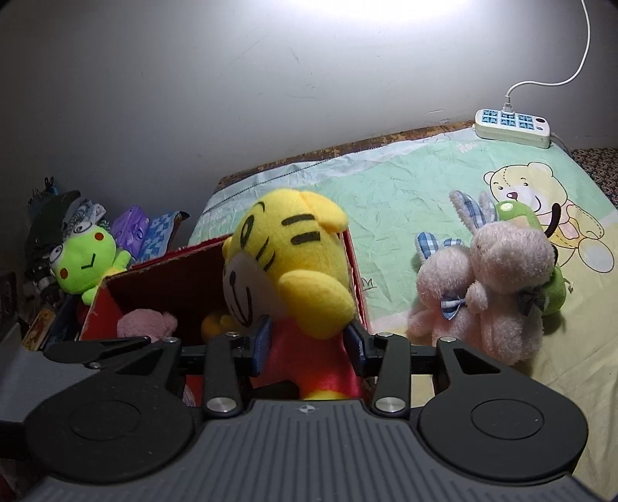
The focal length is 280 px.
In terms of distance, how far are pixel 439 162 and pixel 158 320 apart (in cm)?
49.9

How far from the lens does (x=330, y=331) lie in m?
0.127

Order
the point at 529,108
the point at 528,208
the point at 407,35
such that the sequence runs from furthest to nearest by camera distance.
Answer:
1. the point at 529,108
2. the point at 407,35
3. the point at 528,208

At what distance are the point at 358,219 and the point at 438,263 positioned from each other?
0.192 metres

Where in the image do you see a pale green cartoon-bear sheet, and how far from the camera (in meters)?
(406,182), 0.455 meters

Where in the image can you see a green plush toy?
[555,295]

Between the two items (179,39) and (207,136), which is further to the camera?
(207,136)

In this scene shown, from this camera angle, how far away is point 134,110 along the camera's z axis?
0.550 m

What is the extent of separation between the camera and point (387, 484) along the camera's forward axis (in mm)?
34

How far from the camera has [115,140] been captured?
601 mm

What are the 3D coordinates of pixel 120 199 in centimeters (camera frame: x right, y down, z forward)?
(-57.7, -15.8, 73.8)

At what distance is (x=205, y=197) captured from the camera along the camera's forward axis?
741 mm

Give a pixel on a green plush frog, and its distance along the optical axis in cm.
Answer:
[85, 263], 39.5 cm

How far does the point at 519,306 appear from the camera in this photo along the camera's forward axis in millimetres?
182

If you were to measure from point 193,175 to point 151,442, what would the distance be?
0.746 meters

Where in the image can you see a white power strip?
(512, 128)

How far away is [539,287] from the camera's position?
0.184 metres

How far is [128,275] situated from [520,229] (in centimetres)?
39.4

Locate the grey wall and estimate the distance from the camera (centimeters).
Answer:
(232, 77), 52.1 centimeters

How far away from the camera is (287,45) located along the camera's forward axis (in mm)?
473

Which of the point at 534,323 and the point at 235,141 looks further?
the point at 235,141

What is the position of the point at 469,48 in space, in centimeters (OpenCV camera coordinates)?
(35.1, -44.3, 43.7)
